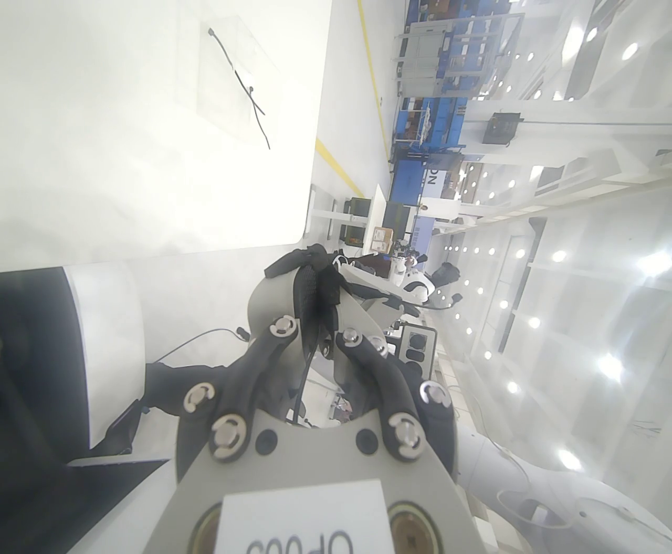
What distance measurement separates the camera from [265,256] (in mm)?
1696

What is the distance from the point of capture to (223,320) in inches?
56.13

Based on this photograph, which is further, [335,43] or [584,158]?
[584,158]

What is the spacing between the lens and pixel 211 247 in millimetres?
323

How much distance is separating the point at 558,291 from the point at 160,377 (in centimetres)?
613.3

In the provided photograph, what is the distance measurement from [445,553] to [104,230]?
28.5 centimetres

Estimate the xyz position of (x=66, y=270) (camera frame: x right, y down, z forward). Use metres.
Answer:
(-0.473, -0.008, 0.432)

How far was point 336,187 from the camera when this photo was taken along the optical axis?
2754 millimetres

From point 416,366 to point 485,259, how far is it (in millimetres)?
7278

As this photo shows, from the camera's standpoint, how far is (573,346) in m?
3.97

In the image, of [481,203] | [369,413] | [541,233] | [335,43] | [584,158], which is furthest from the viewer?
[481,203]

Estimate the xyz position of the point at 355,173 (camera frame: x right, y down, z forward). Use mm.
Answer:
(462, -1444, 3327)

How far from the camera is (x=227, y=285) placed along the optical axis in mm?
1384

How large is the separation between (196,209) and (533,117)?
640.6 centimetres

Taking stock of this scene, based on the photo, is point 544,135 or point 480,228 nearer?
point 544,135

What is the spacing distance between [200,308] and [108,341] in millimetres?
736

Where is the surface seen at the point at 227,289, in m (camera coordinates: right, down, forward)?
(-0.573, 0.087, 1.393)

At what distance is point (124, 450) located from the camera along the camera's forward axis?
1.944 feet

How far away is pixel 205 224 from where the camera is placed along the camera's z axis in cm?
30.7

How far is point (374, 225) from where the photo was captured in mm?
2169

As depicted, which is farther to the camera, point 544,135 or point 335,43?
point 544,135

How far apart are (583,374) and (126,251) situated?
19.098 feet

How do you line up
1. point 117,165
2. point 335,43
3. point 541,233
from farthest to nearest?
point 541,233 > point 335,43 > point 117,165
